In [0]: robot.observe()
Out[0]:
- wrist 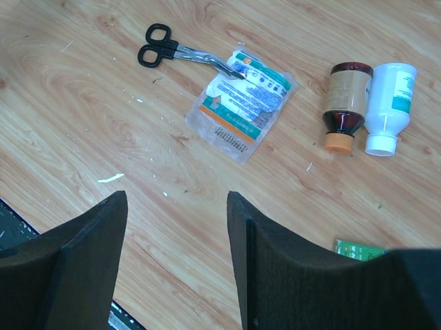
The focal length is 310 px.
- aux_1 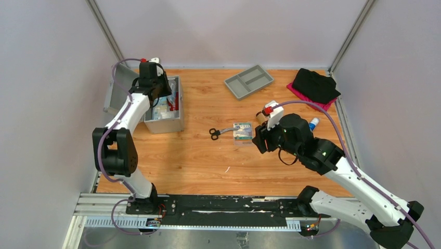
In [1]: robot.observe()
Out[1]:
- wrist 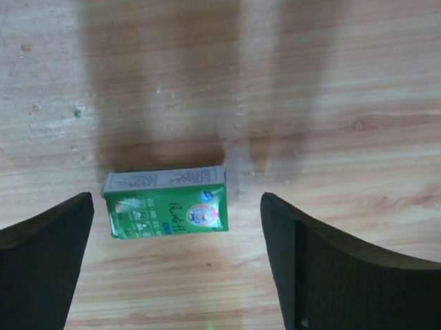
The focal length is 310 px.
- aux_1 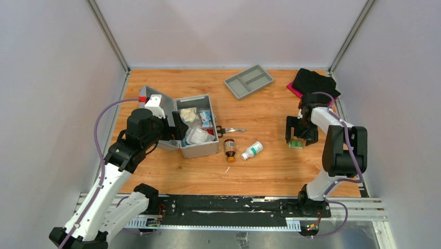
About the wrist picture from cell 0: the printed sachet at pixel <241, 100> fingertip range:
25.3 centimeters
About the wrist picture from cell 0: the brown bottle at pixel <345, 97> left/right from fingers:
17.8 centimeters to the right
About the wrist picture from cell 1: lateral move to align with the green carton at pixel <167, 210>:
0.4 centimeters to the left
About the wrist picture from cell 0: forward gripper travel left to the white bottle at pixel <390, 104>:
17.4 centimeters
